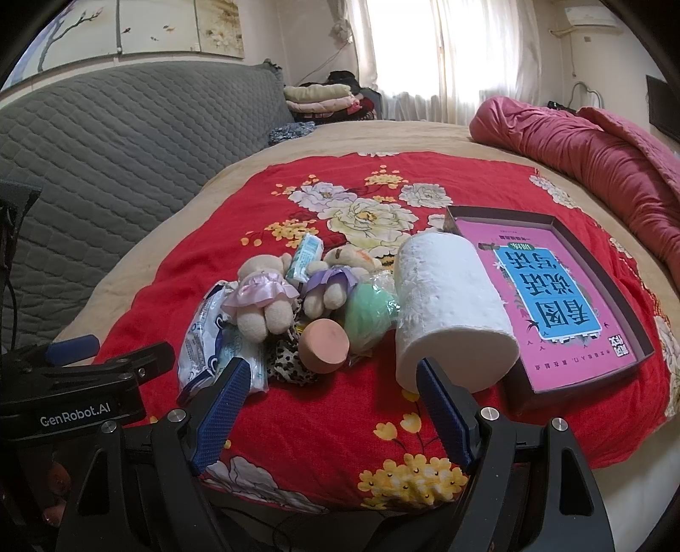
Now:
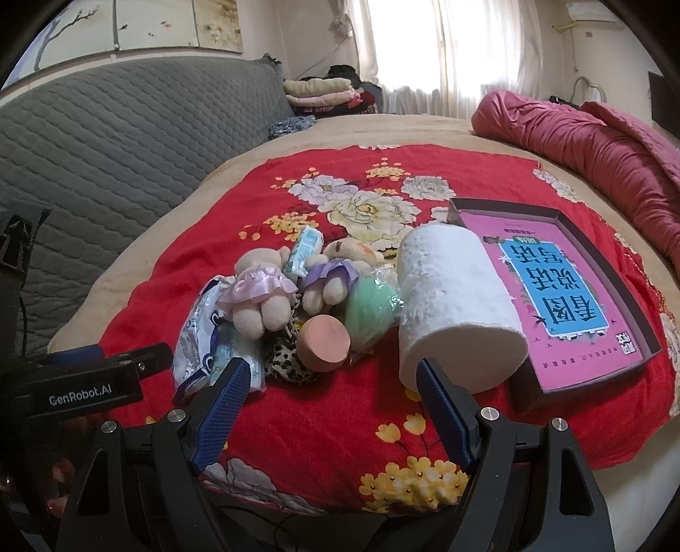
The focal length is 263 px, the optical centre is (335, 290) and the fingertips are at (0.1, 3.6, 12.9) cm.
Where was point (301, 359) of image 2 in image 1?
[302, 361]
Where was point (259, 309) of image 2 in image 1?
[262, 313]
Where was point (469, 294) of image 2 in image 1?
[463, 300]
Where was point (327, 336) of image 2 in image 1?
[327, 338]
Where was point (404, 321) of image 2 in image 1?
[401, 324]
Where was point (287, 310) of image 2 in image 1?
[289, 314]
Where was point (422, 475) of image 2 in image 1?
[418, 471]
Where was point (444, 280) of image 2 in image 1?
[438, 287]
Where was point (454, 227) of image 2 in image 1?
[449, 235]
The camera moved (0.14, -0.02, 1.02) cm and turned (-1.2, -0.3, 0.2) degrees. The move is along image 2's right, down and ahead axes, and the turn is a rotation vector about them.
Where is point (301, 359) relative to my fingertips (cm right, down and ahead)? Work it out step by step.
Match in image 1: (302, 361)
Lens distortion: small
Corrected for the turn = (302, 361) rotated by (1.2, 0.3, -0.2) degrees = (304, 355)
Parallax in y = 355 − 359 = -4 px, too small to triangulate
Depth by eye ≈ 18.5 cm
Right of the camera ≈ -2.5 cm
Down from the camera ≈ 5.0 cm
From the fingertips = (right, down, depth) − fingertips = (-2.5, 5.0, 18.5) − (0.1, 3.6, 12.9) = (-2.6, 1.4, 5.6) cm
Between the fingers? no
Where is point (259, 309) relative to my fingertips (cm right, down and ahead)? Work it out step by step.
Match in image 1: (262, 313)
Lens distortion: small
Corrected for the turn = (262, 313) rotated by (1.2, 0.3, -0.2) degrees = (264, 308)
Parallax in x = 264 − 259 = 5 px, too small to triangulate
Depth by eye ≈ 19.5 cm
Right of the camera ≈ -5.8 cm
Down from the camera ≈ 1.5 cm
From the fingertips = (right, down, depth) − fingertips = (-5.8, 1.5, 19.5) − (0.1, 3.6, 12.9) = (-5.9, -2.1, 6.6) cm
Between the fingers? no
